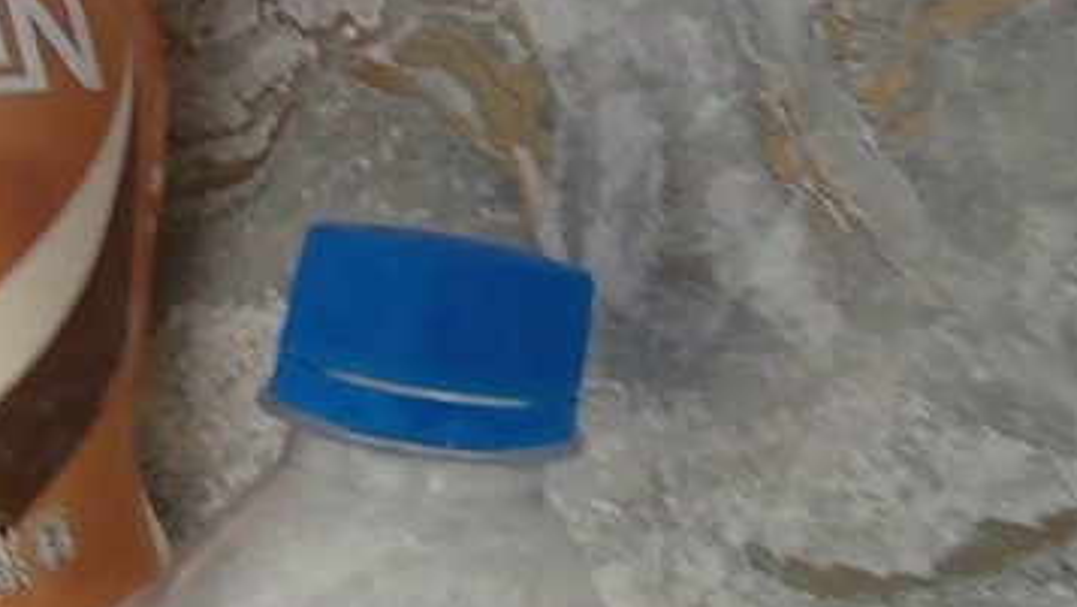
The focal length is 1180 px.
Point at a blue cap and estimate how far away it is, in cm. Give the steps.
Position in the image: (426, 339)
Opposite edges: (288, 316), (582, 367)
Apparent span = sqrt((582 - 288)^2 + (367 - 316)^2) = 298 px
Actual span ≈ 2.8 cm
Depth = focal length * actual span / apparent span = 1180 * 2.8 / 298 = 11.1 cm
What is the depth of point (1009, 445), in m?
0.127
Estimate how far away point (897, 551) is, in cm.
13.1
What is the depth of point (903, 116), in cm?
13.2
